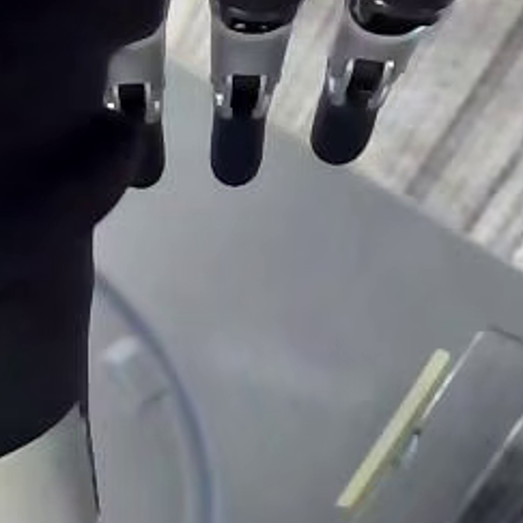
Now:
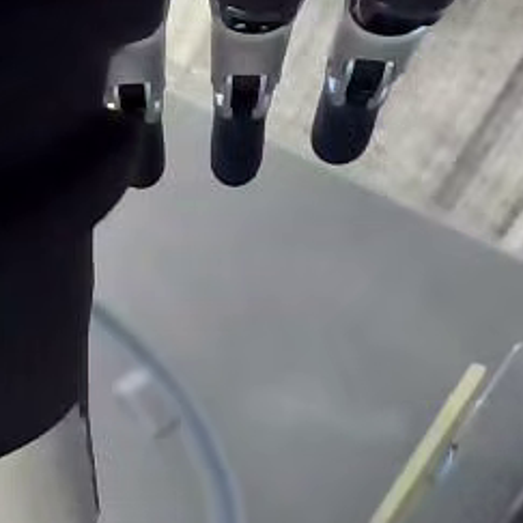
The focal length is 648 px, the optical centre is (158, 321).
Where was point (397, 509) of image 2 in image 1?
[362, 491]
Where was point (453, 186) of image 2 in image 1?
[416, 191]
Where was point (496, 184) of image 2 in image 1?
[457, 190]
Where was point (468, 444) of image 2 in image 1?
[430, 430]
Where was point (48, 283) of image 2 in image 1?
on the gripper
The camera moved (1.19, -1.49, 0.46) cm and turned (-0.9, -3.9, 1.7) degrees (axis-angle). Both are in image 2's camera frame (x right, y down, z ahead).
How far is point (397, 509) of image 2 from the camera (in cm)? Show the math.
Same point in image 1: (362, 491)
Lens distortion: small
Without the rotation = (362, 491) rotated by (0.9, 3.9, -1.7) degrees = (416, 477)
Shift in y = 477 - 509 = -32 px
Pixels from centre = 477 - 321 = 156 px
Depth = (focal length * move down - pixels from centre * move ahead) / shift = (648 * (-1.49) - 156 * 0.46) / (-32) = (-965.52 - 71.76) / (-32) = -1037.28 / (-32) = 32.4 cm
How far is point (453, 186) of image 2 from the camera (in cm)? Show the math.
Same point in image 1: (416, 191)
Lens distortion: small
Without the rotation = (416, 191) rotated by (0.9, 3.9, -1.7) degrees = (465, 168)
Shift in y = 168 - 186 = -18 px
Pixels from centre = 168 - 321 = -153 px
Depth = (focal length * move down - pixels from centre * move ahead) / shift = (648 * (-1.49) - (-153) * 0.46) / (-18) = (-965.52 - (-70.38)) / (-18) = -895.14 / (-18) = 49.7 cm
